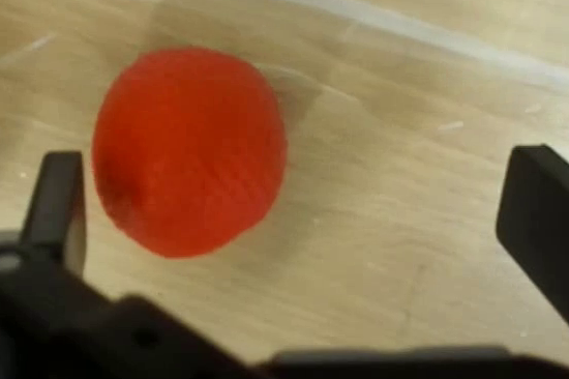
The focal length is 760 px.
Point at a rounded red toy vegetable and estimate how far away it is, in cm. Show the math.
Position in the image: (187, 132)
Edge pixels: (176, 48), (201, 253)
Span in pixels = sqrt((201 - 176)**2 + (253 - 48)**2) = 207 px
Physical span ~ 4.3 cm
Depth = focal length * physical span / span in pixels = 760 * 4.3 / 207 = 15.8 cm
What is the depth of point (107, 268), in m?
0.203
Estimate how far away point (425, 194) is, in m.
0.187
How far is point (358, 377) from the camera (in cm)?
9.0
